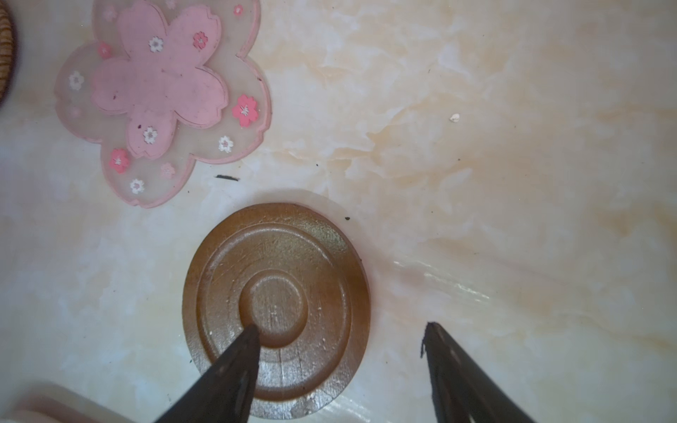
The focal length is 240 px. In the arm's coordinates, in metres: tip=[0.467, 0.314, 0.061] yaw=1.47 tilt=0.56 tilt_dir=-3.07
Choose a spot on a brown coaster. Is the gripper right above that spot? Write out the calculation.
Brown coaster: pixel (277, 310)
Where the gripper would land: (347, 309)
Gap right in the picture ≈ -0.041 m
Gap up in the picture ≈ -0.002 m
Picture right, in the arm's axes = (cos(yaw), sin(yaw)) = (cos(1.47), sin(1.47)) = (0.101, 0.995)
Picture up, in the arm's axes = (-sin(yaw), cos(yaw)) = (-0.995, 0.101)
Move = gap right × picture right + gap up × picture up = -0.041 × (0.101, 0.995) + (-0.002) × (-0.995, 0.101) = (-0.002, -0.041) m
Target = tip + move = (0.467, 0.314) + (-0.002, -0.041) = (0.465, 0.273) m
Length of the move = √((-0.002)² + (-0.041)²) = 0.041 m
Lined up (within 0.02 m)? 0.041 ≥ 0.02, so no
